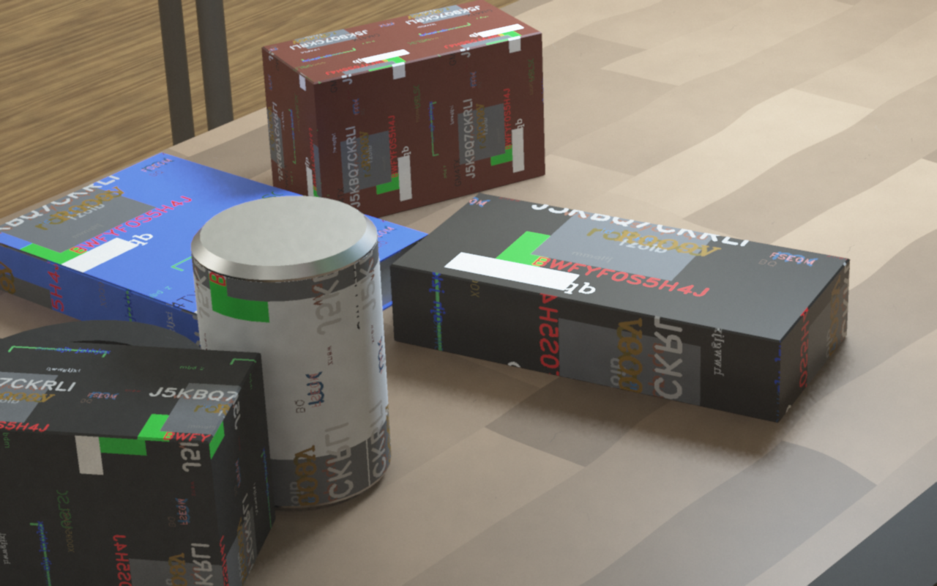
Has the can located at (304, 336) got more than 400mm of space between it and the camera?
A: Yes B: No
A

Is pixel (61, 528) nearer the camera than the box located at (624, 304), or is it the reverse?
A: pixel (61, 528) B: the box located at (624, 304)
A

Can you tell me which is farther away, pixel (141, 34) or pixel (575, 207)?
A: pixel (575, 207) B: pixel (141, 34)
B

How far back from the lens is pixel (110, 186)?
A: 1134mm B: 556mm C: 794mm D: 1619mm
A

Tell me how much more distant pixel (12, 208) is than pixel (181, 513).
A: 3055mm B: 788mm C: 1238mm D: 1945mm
D

